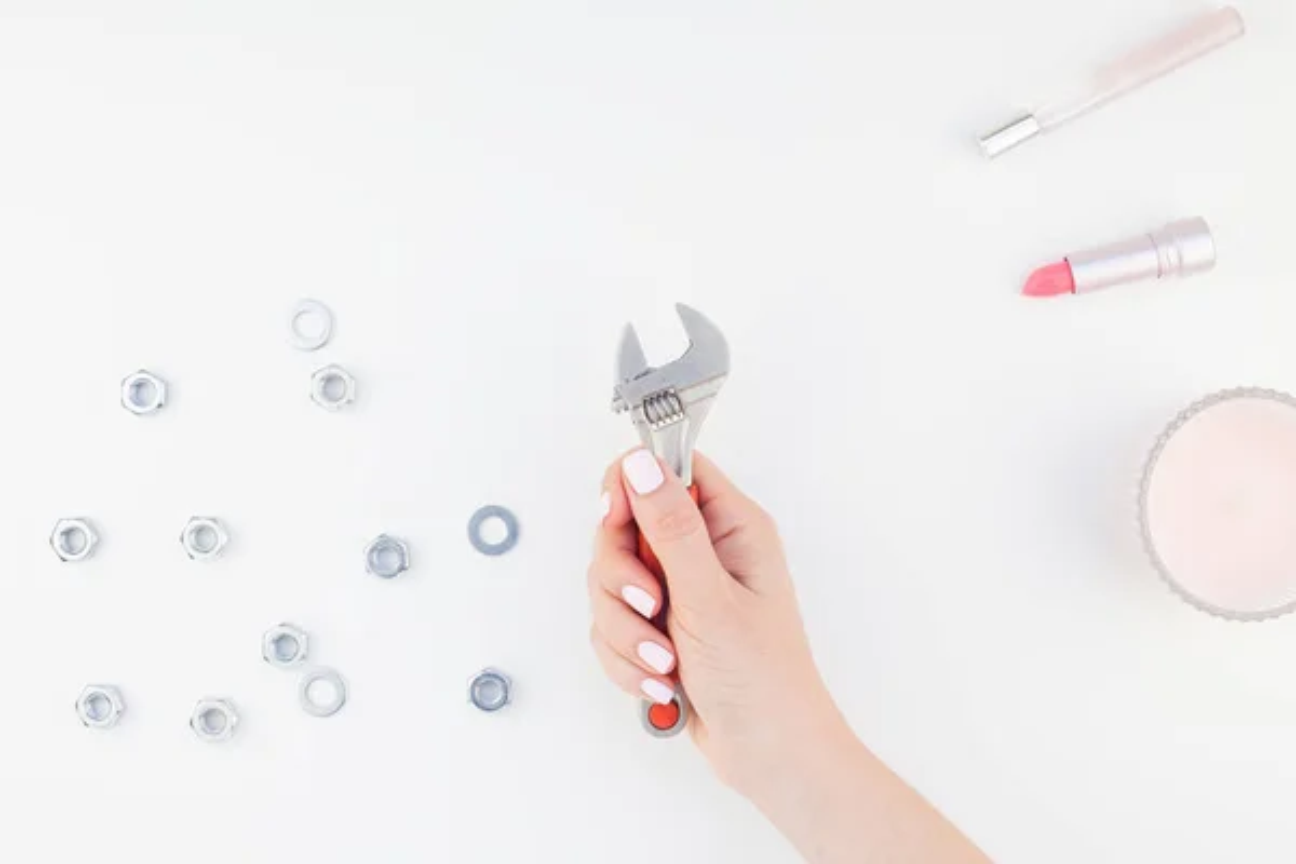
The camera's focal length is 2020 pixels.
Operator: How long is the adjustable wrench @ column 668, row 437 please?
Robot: 16.0 cm
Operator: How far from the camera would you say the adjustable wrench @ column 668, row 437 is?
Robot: 75.0 cm
